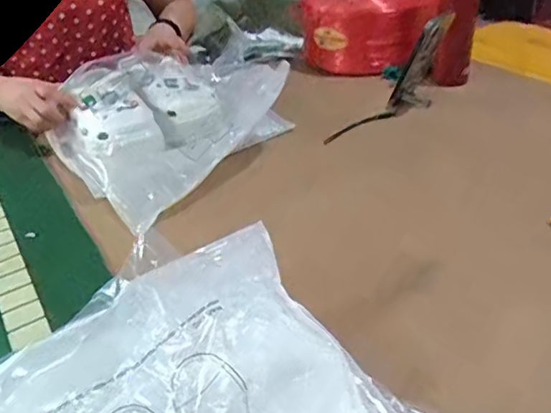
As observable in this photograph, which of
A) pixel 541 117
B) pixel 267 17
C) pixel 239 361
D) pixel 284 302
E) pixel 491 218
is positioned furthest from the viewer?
pixel 267 17

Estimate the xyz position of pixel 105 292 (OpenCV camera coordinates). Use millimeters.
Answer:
(-176, 89, 558)

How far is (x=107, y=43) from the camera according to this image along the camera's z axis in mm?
1009

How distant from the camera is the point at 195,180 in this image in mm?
695

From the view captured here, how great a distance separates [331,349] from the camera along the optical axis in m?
0.450

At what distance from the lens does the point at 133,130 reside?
0.758 m

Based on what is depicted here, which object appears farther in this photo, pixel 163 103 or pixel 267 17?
pixel 267 17

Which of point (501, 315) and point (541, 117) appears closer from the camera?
point (501, 315)

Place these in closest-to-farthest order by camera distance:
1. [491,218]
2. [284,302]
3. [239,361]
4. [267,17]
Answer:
[239,361] → [284,302] → [491,218] → [267,17]

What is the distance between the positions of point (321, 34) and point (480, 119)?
32.4cm

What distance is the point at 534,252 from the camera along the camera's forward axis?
66.8cm

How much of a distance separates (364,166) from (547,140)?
40.6 cm

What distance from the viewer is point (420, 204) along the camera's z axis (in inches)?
28.33

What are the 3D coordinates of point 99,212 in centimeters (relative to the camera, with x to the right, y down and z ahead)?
(-22.8, 0.8, 69.6)

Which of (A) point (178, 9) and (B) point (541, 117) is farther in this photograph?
(A) point (178, 9)

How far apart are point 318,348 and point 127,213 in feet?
1.118

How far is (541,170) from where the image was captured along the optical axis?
101.7 cm

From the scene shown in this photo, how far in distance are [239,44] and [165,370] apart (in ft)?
2.937

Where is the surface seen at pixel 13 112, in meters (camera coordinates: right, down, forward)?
(-0.396, -0.143, 0.813)

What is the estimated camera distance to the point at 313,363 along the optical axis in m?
0.436

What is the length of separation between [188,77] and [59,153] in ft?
0.756

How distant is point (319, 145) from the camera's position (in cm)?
79.5

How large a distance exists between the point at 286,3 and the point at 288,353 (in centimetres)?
93.3
